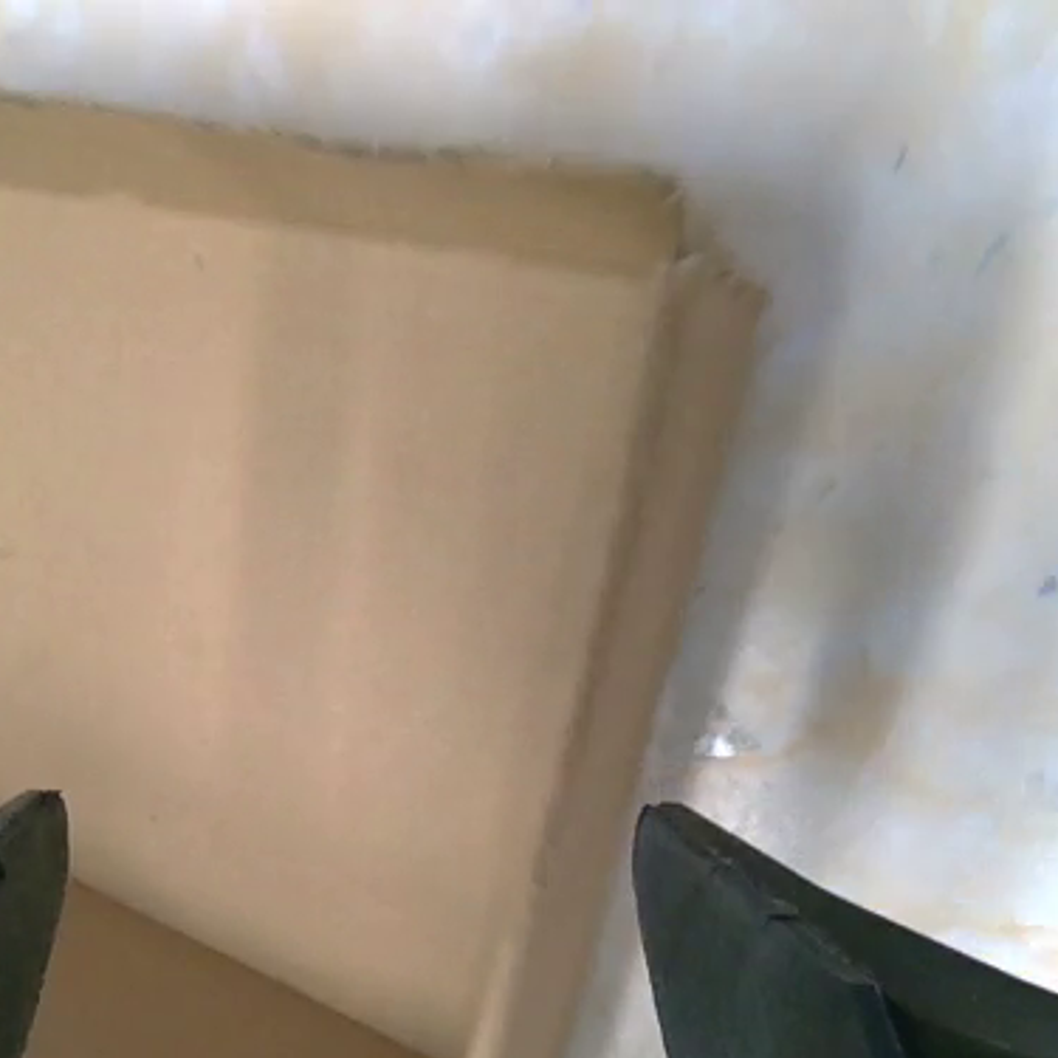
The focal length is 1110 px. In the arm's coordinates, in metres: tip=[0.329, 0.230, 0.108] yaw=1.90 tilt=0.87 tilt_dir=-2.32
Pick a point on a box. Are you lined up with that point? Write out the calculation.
Box: pixel (232, 486)
Going straight down, the gripper lands at: (557, 735)
Error right in the picture ≈ -0.079 m
Error up in the picture ≈ 0.051 m
Picture right, in the arm's axes = (cos(yaw), sin(yaw)) = (cos(1.90), sin(1.90)) = (-0.323, 0.946)
Picture up, in the arm's axes = (-sin(yaw), cos(yaw)) = (-0.946, -0.323)
Move = error right × picture right + error up × picture up = -0.079 × (-0.323, 0.946) + 0.051 × (-0.946, -0.323) = (-0.023, -0.091) m
Goal = tip + move = (0.329, 0.230) + (-0.023, -0.091) = (0.306, 0.139) m
Length of the move = √((-0.023)² + (-0.091)²) = 0.094 m
Lined up (within 0.02 m)? 0.094 ≥ 0.02, so no
